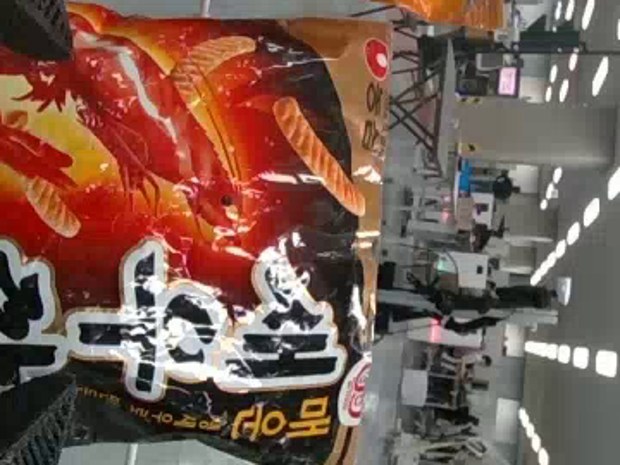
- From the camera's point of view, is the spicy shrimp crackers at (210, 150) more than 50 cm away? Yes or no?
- No.
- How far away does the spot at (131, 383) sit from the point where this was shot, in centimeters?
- Roughly 19.7 cm from the viewpoint.
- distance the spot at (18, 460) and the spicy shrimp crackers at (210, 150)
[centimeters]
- They're about 10.8 cm apart.
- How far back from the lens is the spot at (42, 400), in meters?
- It's roughly 0.142 m from the lens.
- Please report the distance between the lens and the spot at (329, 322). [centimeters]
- 22.6 cm or so.
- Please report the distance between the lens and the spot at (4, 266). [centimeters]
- Around 18.7 cm.
